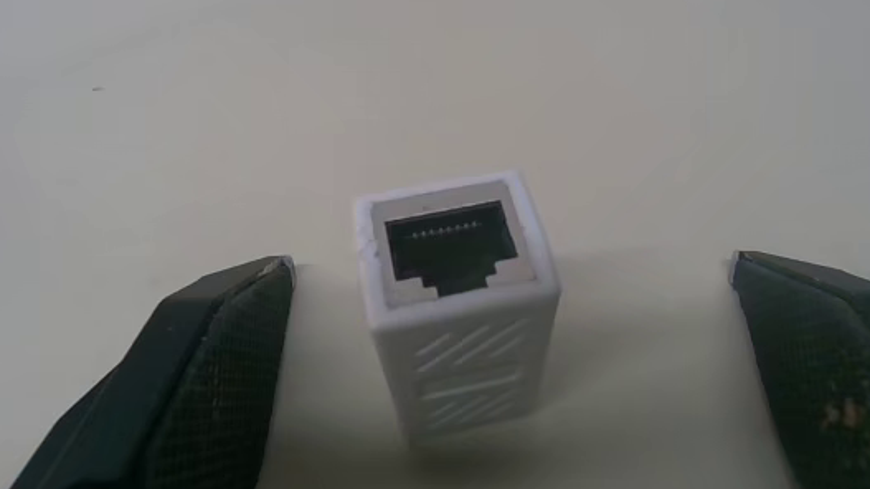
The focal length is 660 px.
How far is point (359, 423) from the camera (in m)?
0.091
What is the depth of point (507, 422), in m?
0.092
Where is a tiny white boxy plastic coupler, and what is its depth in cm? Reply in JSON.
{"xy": [458, 313], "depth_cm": 7.3}
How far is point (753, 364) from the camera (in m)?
0.096
